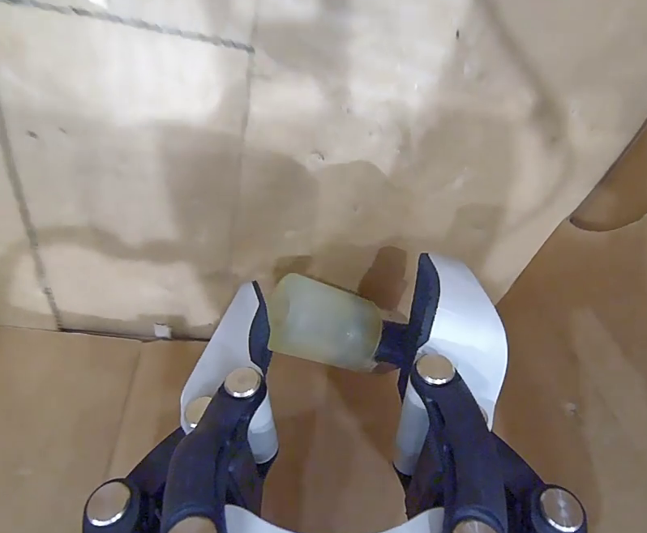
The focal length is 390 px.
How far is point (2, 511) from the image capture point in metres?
0.100

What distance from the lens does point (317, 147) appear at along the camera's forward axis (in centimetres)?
10.7

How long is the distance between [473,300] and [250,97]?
77mm

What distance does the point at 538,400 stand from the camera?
12.7 centimetres

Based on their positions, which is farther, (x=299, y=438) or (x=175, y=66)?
(x=299, y=438)

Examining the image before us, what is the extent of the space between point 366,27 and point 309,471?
0.129 m

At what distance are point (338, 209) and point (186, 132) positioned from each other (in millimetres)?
46

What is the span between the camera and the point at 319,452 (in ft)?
0.429

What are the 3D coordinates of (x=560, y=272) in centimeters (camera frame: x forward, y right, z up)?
(12.8, 8.1, -0.3)

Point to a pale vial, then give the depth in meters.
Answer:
(319, 329), 0.119 meters

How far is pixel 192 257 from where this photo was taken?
12.8cm

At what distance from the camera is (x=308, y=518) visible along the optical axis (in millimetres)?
115

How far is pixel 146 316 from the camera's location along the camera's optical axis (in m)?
0.143

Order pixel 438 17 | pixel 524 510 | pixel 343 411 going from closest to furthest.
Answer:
1. pixel 524 510
2. pixel 438 17
3. pixel 343 411

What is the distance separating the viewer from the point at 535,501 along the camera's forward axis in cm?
6.5

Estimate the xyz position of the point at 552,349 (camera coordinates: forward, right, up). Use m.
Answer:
(0.127, 0.077, -0.030)

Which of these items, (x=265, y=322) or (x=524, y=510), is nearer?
(x=524, y=510)

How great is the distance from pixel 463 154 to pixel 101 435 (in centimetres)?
13.8
